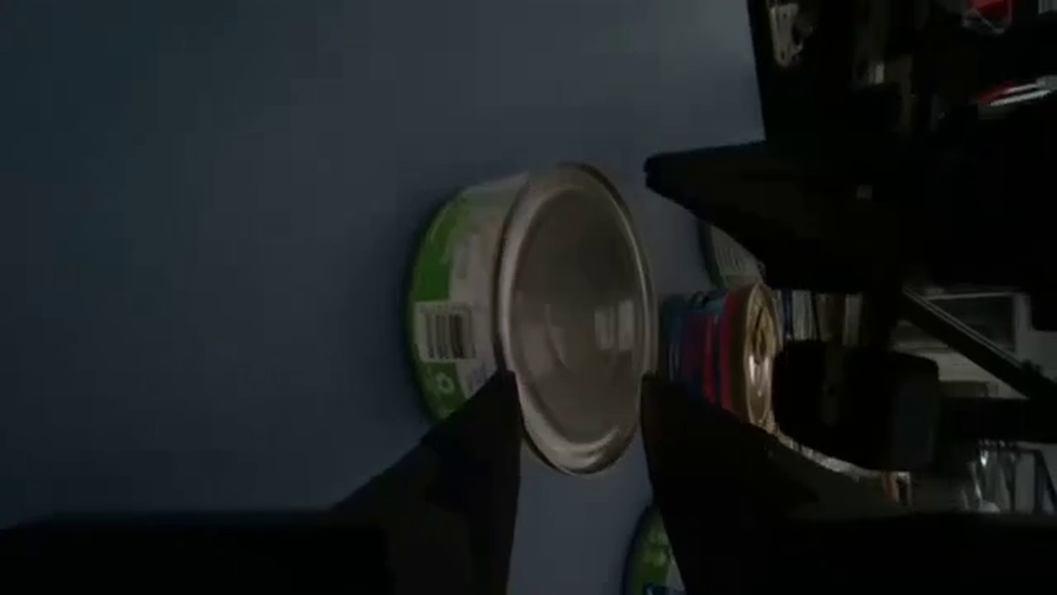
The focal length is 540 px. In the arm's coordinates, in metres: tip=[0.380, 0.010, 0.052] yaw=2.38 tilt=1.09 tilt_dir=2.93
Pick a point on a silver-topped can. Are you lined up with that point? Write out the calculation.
Silver-topped can: at (532, 314)
Spot straight below the gripper: (386, 392)
Error right in the picture ≈ 0.018 m
Error up in the picture ≈ 0.020 m
Picture right, in the arm's axes = (cos(yaw), sin(yaw)) = (cos(2.38), sin(2.38)) = (-0.724, 0.690)
Picture up, in the arm's axes = (-sin(yaw), cos(yaw)) = (-0.690, -0.724)
Move = error right × picture right + error up × picture up = 0.018 × (-0.724, 0.690) + 0.020 × (-0.690, -0.724) = (-0.027, -0.002) m
Goal = tip + move = (0.380, 0.010) + (-0.027, -0.002) = (0.353, 0.008) m
Distance to move = √((-0.027)² + (-0.002)²) = 0.027 m
Lined up (within 0.02 m)? 0.027 ≥ 0.02, so no
